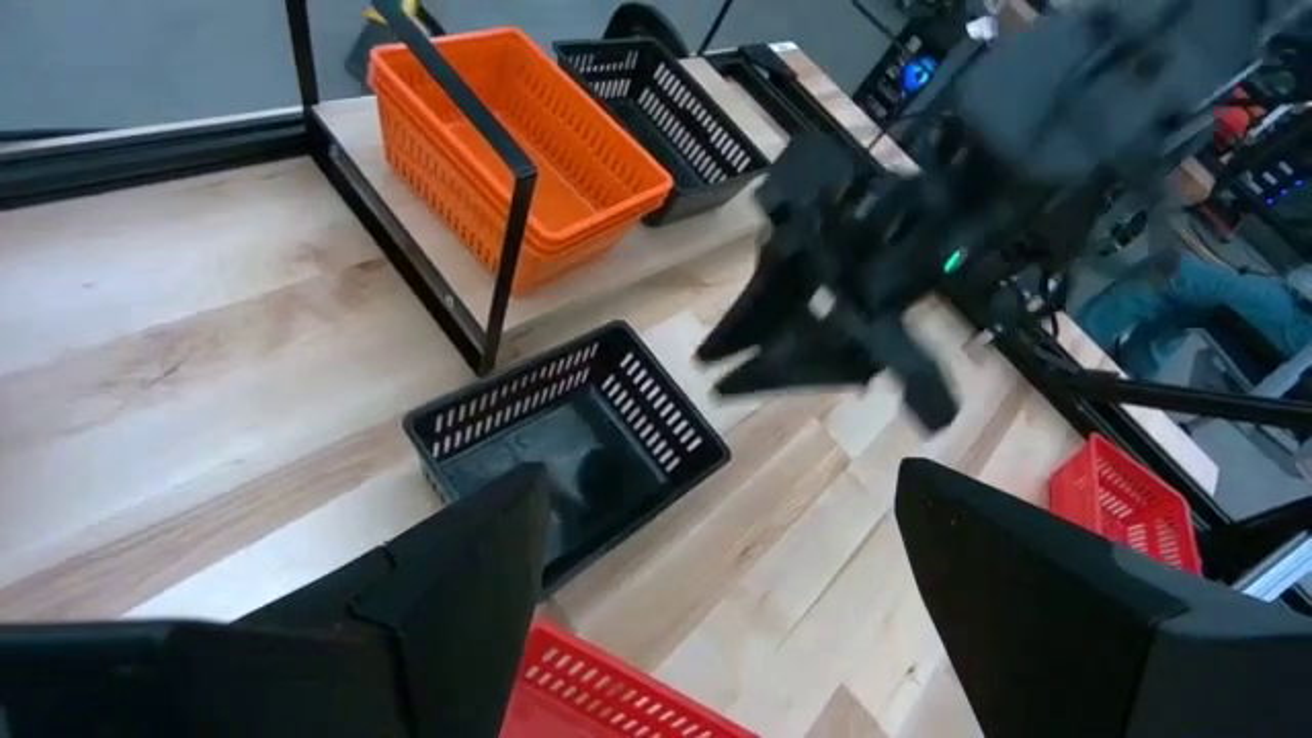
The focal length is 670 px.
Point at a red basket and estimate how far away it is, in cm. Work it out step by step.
Pixel: (1087, 501)
Edge pixels: (1062, 467), (1194, 533)
Apparent span = sqrt((1194 - 1062)**2 + (533 - 467)**2) = 148 px
True span ~ 13.0 cm
Depth = focal length * true span / apparent span = 670 * 13.0 / 148 = 58.9 cm
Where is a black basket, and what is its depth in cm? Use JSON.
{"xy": [636, 78], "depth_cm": 55.0}
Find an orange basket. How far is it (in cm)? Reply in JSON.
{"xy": [603, 183], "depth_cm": 43.6}
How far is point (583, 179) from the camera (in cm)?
44.3
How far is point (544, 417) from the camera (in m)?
0.420
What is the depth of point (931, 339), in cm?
67.3
